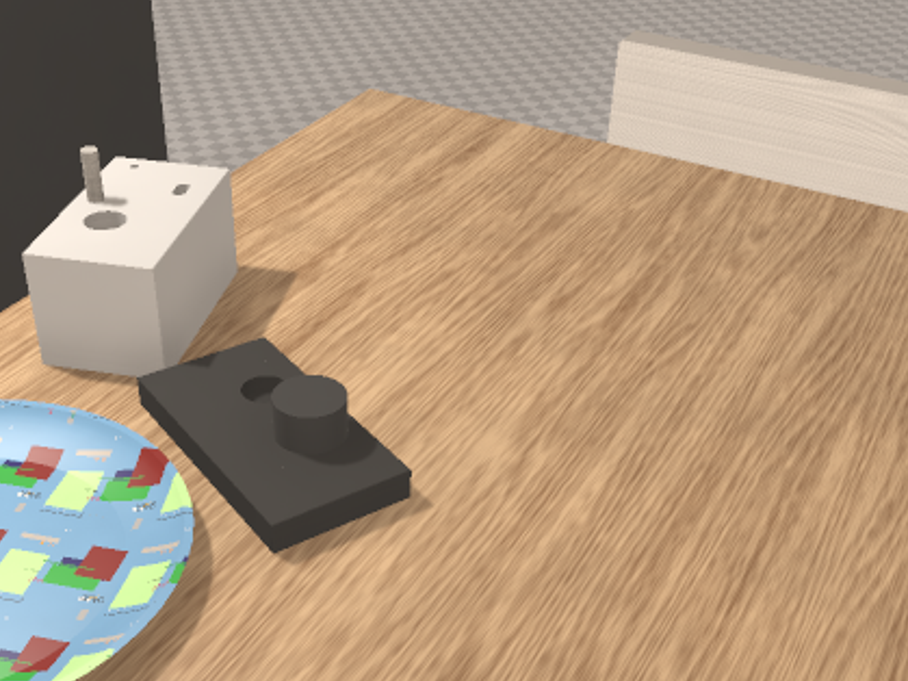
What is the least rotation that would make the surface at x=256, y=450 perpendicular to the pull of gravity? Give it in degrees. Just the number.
0
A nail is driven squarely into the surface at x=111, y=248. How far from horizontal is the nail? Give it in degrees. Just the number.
90
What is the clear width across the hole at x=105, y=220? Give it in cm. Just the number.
3
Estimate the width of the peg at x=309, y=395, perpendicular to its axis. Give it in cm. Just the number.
4
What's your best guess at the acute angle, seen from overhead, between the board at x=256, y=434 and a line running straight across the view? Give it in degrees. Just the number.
54
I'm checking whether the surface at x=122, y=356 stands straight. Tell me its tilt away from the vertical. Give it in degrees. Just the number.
0
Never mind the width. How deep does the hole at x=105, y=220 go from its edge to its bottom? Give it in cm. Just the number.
1
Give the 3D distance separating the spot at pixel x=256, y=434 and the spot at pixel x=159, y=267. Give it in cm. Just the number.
12
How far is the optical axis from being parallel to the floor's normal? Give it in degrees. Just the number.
58
